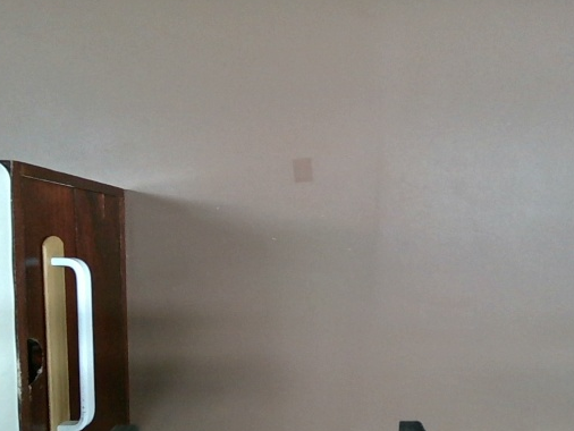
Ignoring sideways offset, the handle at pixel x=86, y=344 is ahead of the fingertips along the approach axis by 24.7 cm.
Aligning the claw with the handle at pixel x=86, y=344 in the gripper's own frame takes 18.9 cm to the left and 6.1 cm down.
